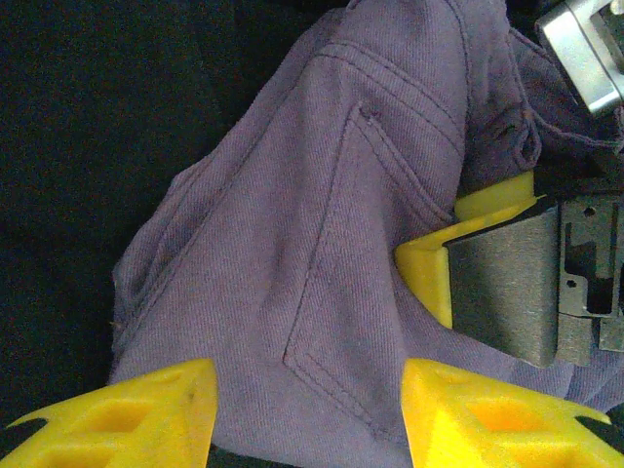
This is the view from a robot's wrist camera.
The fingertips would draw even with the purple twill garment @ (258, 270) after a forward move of 57mm.
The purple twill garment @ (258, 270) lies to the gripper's left.
